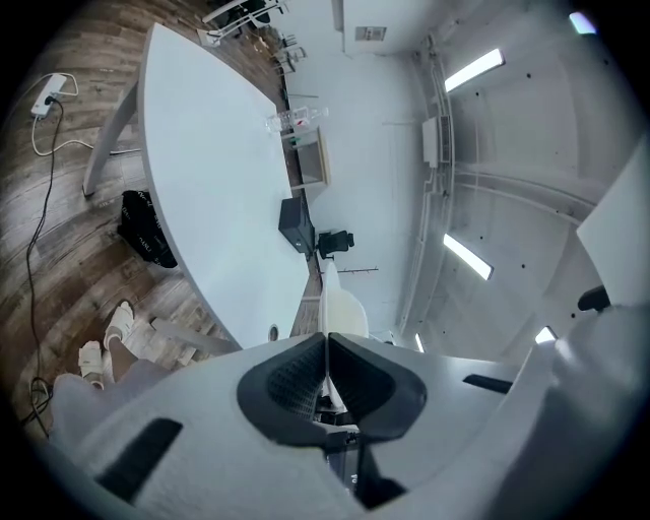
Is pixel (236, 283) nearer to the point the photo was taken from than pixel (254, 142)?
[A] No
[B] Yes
[B]
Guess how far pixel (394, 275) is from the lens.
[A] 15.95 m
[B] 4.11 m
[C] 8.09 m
[B]
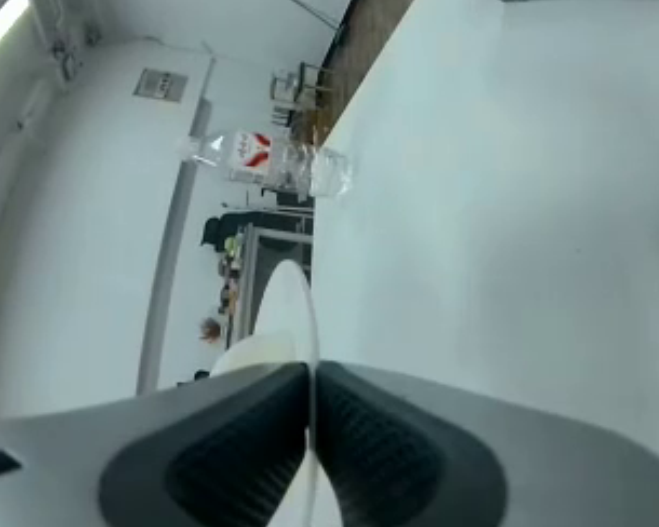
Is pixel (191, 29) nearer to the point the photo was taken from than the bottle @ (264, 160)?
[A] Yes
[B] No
[B]
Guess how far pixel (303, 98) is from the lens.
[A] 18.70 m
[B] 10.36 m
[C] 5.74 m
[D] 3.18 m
[D]
